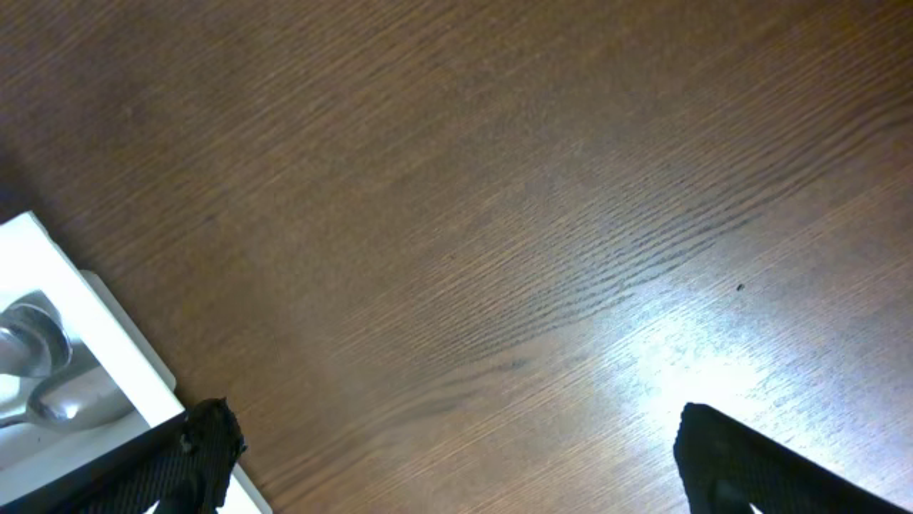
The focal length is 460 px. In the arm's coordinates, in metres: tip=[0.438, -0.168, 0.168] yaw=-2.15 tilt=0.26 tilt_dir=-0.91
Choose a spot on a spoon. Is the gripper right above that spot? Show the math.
Spoon: at (77, 400)
Going straight down, the gripper lands at: (427, 262)
Gap right in the picture: about -0.189 m
Gap up in the picture: about -0.072 m
Picture right, in the arm's axes = (cos(yaw), sin(yaw)) = (cos(-2.15), sin(-2.15)) = (-0.547, -0.837)
Picture up, in the arm's axes = (-sin(yaw), cos(yaw)) = (0.837, -0.547)
Move = gap right * picture right + gap up * picture up = -0.189 * (-0.547, -0.837) + (-0.072) * (0.837, -0.547) = (0.043, 0.198) m
New position = tip + move = (0.438, -0.168) + (0.043, 0.198) = (0.481, 0.030) m
Distance to move = sqrt(0.043^2 + 0.198^2) = 0.203 m
Lined up (within 0.02 m)? 0.203 >= 0.02, so no
